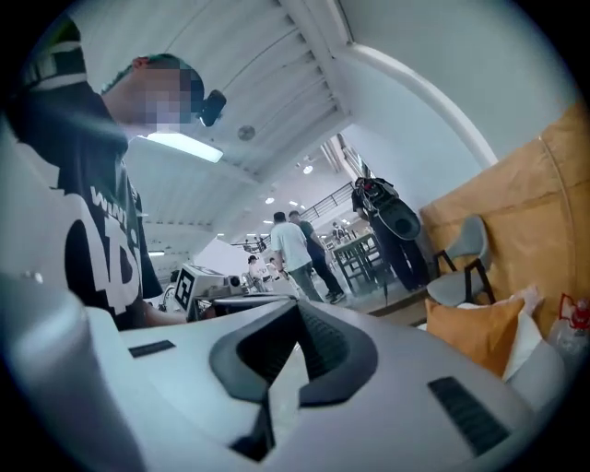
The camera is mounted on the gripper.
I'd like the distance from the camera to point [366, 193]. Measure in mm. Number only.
1399

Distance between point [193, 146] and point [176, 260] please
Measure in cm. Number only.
411

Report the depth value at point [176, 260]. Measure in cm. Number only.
355

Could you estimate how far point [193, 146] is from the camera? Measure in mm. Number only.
1093

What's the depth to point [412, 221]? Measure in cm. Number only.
118

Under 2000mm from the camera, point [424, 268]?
Yep

